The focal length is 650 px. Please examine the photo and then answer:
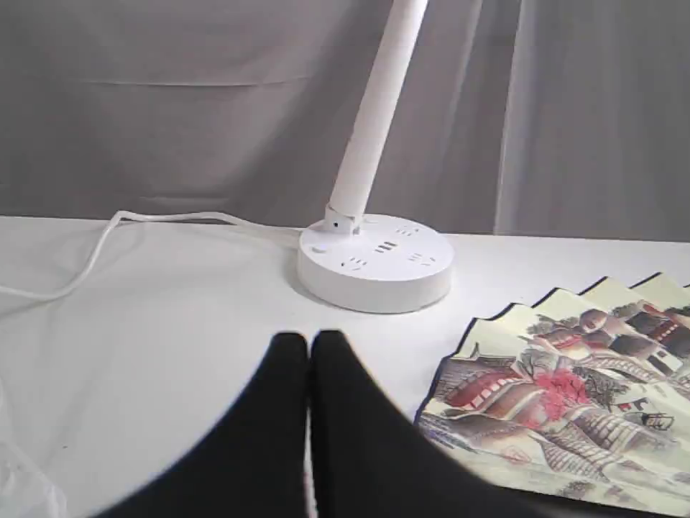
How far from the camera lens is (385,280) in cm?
54.3

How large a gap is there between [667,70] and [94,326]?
126.3 cm

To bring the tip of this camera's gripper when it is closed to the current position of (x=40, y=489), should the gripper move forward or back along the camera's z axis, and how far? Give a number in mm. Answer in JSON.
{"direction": "forward", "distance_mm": 207}

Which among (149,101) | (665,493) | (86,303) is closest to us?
(665,493)

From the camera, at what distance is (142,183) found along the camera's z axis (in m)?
1.376

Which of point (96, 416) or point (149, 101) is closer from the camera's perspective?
point (96, 416)

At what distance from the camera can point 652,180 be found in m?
1.435

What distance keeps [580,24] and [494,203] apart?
0.410m

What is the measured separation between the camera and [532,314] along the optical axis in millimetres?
557

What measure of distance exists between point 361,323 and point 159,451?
20.1cm

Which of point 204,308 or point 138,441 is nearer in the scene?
point 138,441

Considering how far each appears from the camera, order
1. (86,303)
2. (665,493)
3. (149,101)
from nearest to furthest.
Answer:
1. (665,493)
2. (86,303)
3. (149,101)

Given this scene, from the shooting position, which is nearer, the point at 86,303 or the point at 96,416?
the point at 96,416

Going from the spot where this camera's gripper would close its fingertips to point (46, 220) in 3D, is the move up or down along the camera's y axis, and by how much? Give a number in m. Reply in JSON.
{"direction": "up", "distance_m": 0.064}

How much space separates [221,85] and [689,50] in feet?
3.082

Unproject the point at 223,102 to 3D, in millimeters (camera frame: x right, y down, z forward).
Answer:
(-253, -325, 1318)

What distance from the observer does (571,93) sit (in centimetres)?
137.0

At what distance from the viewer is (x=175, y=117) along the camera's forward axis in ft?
4.354

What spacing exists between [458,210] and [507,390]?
3.491ft

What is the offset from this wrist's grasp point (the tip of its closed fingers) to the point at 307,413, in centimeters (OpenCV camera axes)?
(0.1, 0.0, -2.8)

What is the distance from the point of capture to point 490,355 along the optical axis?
0.497 meters

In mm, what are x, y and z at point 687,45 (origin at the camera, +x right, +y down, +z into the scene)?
(677, -424, 1319)

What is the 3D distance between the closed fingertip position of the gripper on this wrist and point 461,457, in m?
0.307

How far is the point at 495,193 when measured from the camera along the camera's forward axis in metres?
1.481

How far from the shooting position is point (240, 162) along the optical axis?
53.79 inches

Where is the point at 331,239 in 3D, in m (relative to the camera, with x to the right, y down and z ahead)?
(-0.013, -0.019, 0.609)

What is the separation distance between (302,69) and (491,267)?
79.3cm
